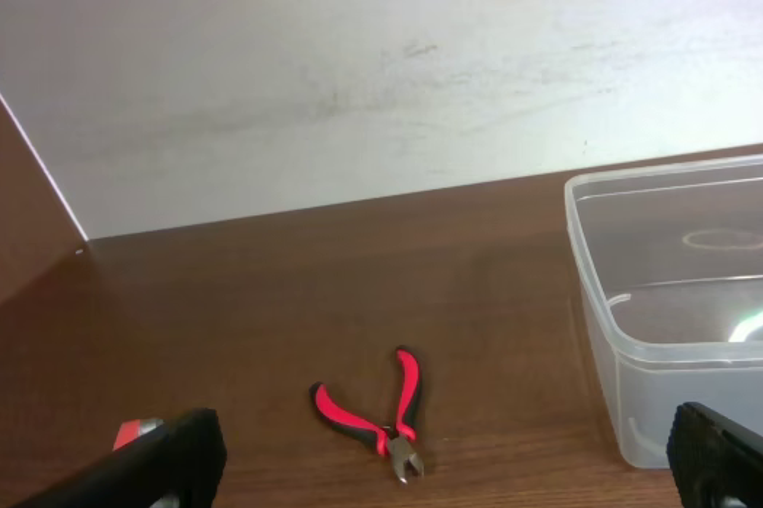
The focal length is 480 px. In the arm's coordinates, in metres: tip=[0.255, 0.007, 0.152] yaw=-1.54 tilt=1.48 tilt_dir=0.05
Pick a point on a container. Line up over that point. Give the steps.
Container: pixel (744, 254)
Where the gripper would land: below the image
Offset right in the image ~ 0.208 m
Offset up in the image ~ 0.251 m
Image right, in the arm's axes = (cos(yaw), sin(yaw)) = (cos(-1.54), sin(-1.54)) = (0.031, -1.000)
Image up, in the arm's axes = (-sin(yaw), cos(yaw)) = (1.000, 0.031)
Move = offset right * image right + offset up * image up = 0.208 * (0.031, -1.000) + 0.251 * (1.000, 0.031) = (0.257, -0.200) m
Target = tip + move = (0.255, 0.007) + (0.257, -0.200) = (0.512, -0.193) m
Distance to move = sqrt(0.257**2 + (-0.200)**2) = 0.326 m
Lined up to begin with (within 0.02 m)? 0.326 >= 0.02, so no
